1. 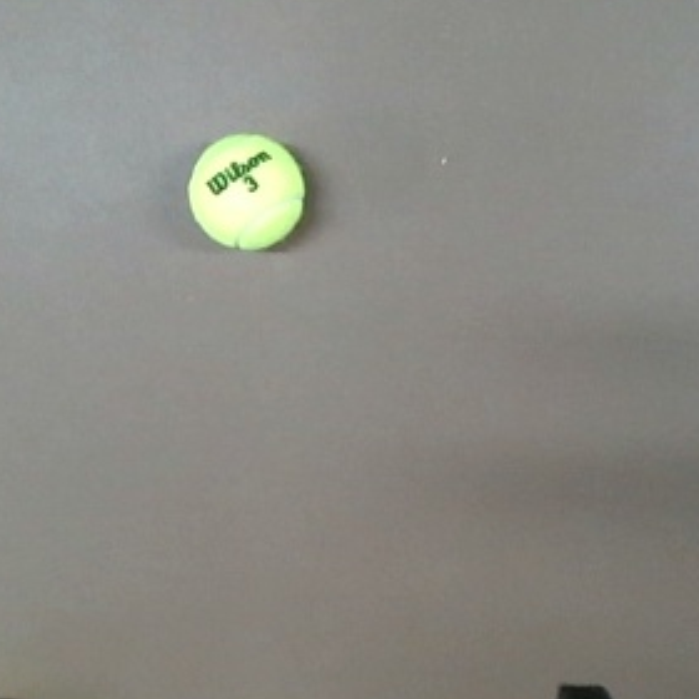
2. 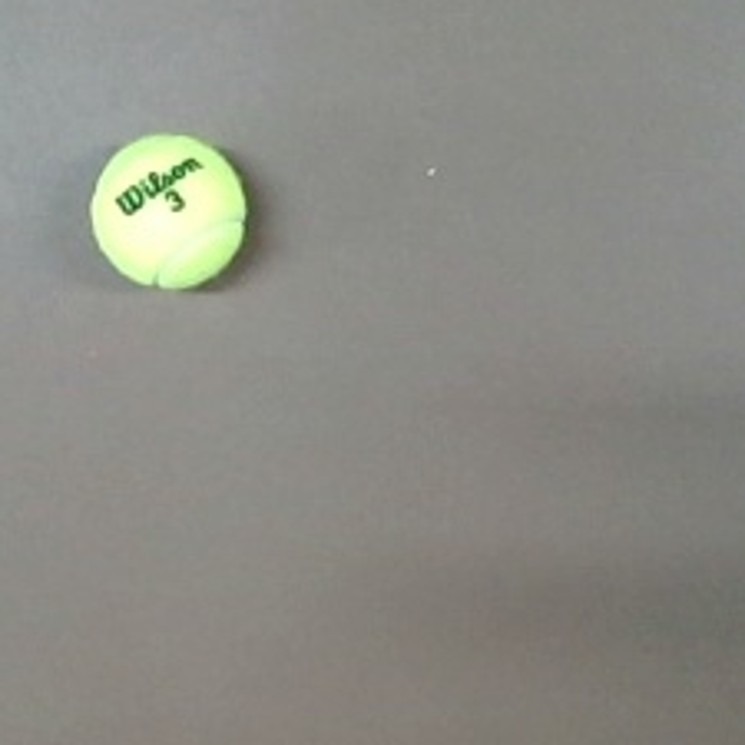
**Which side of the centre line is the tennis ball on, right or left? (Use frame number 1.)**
left

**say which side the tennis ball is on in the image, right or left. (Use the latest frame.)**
left

